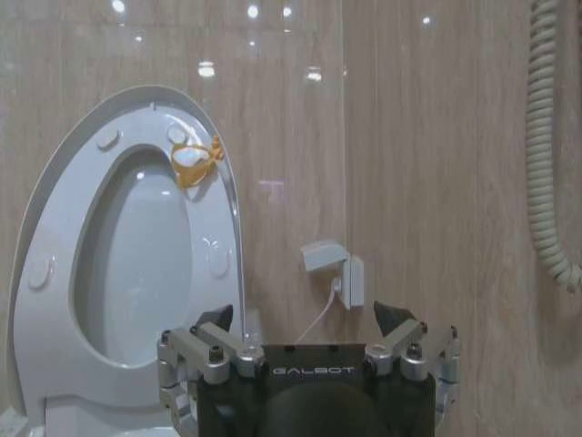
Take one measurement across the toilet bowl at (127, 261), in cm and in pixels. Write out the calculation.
True span ≈ 39.6 cm
Edges: (16, 262), (241, 260)
Apparent span = √((241 − 16)² + (262 − 260)²) = 225 px
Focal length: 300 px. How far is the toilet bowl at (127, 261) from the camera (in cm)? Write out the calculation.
Distance from the camera = focal length × true span / apparent span = 300 × 39.6 / 225 = 52.8 cm
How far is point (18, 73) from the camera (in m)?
0.769
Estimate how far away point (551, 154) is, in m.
0.256
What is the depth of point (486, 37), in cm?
33.1
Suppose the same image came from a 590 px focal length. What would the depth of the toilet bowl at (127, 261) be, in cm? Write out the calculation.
Distance from the camera = focal length × true span / apparent span = 590 × 39.6 / 225 = 103.8 cm
